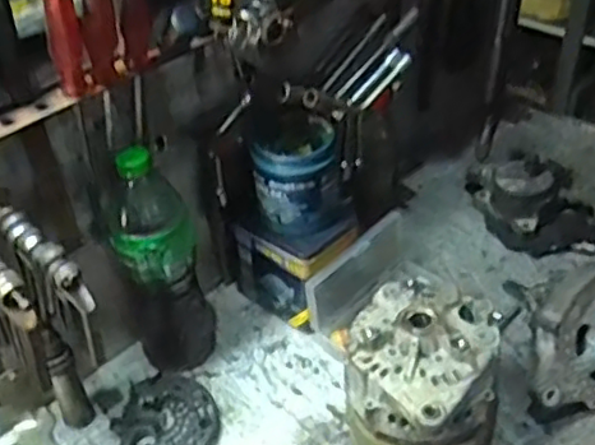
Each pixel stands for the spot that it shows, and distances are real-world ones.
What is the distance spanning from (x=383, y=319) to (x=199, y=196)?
0.251 meters

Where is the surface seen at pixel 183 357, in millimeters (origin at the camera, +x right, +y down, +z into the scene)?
(-123, 146, 799)

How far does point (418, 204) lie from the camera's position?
1.040m

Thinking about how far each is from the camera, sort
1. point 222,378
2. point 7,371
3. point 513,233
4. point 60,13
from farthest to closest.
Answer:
point 513,233 → point 222,378 → point 7,371 → point 60,13

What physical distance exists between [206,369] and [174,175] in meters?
0.220

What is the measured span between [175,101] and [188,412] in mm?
317

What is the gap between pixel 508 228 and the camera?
96.0 cm

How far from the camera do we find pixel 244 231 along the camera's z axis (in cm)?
82.2

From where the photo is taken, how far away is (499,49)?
1.085 m

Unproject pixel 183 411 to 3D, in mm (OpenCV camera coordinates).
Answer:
(-118, 195, 763)

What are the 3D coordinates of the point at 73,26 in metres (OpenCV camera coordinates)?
(-0.168, -0.147, 0.560)

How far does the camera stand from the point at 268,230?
79.9cm

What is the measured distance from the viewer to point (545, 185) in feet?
3.068

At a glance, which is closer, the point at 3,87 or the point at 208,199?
the point at 3,87

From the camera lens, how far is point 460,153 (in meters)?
1.111

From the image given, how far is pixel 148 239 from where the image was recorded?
69.1 centimetres

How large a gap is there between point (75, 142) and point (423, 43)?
0.502 meters

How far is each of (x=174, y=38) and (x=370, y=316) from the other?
30.9 cm

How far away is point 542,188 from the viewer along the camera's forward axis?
3.052ft

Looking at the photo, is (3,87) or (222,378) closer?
(3,87)

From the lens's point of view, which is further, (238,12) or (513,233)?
(513,233)

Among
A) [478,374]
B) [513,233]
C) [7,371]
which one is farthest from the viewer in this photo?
[513,233]

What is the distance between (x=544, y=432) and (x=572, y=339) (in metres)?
0.105
